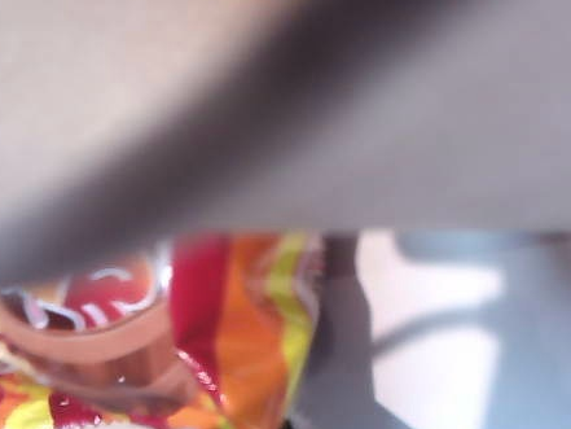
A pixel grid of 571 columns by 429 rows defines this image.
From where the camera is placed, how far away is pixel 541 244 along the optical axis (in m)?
0.096

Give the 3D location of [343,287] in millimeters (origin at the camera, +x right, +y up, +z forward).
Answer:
(12, -15, 124)

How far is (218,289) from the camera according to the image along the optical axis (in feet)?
0.324

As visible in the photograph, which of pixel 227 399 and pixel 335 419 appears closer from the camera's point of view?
pixel 227 399

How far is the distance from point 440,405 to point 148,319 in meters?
0.054

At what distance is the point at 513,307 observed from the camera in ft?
0.323

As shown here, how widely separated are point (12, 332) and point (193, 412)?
0.038 m

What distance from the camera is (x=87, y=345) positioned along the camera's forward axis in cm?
10.7

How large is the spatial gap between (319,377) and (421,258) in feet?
0.116

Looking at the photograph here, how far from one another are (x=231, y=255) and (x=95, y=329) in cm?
2.9

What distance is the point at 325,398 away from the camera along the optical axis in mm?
124

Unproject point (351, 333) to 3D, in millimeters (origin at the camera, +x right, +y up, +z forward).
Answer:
(14, -25, 121)

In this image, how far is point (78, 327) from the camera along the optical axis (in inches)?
4.20

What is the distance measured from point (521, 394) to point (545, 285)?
0.018 meters

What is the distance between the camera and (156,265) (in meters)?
0.098

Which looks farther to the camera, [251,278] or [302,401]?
[302,401]

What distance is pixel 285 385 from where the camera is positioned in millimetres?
99

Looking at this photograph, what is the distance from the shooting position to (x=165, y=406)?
0.350 ft

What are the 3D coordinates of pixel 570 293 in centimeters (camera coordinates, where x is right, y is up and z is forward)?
(4.6, -1.3, 9.2)

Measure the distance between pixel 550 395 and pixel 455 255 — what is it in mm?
28
